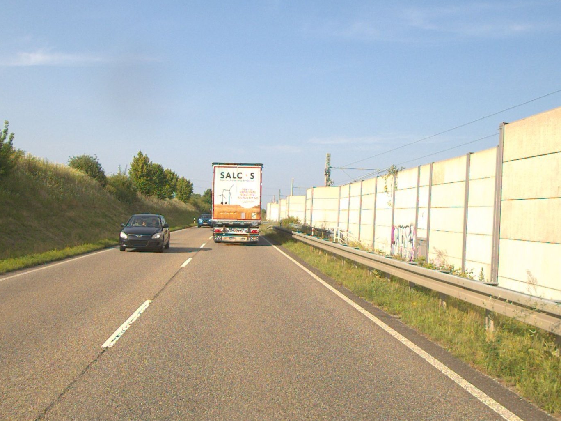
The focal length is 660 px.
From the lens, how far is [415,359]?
721 cm

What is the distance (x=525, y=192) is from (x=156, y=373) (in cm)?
1347

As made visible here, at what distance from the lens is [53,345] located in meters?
7.37

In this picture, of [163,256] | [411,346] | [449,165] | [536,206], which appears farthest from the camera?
[449,165]

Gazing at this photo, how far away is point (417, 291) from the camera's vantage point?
42.6ft

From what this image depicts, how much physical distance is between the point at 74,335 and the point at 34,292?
4.62 metres

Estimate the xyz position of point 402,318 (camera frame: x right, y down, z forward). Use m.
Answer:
(1.86, 1.58, 10.21)

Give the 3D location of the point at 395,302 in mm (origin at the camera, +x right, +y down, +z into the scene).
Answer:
(1939, 1486, 11308)

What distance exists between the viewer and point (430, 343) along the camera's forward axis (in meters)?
8.17

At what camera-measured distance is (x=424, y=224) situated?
1291 inches

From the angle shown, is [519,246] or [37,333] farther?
[519,246]

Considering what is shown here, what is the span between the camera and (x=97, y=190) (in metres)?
58.9

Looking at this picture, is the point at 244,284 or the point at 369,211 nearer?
the point at 244,284

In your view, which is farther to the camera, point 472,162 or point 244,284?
point 472,162

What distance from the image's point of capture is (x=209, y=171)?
3299cm

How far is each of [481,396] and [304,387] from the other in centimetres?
151

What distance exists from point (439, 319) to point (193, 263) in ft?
39.0

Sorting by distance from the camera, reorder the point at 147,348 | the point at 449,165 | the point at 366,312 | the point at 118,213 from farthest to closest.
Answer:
1. the point at 118,213
2. the point at 449,165
3. the point at 366,312
4. the point at 147,348

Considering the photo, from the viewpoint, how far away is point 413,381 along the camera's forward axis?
6259 mm

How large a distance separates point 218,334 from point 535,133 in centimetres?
1161

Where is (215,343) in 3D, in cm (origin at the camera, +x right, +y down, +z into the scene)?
(-77, 150, 778)

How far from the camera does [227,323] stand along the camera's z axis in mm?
9422

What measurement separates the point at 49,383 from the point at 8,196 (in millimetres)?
28512
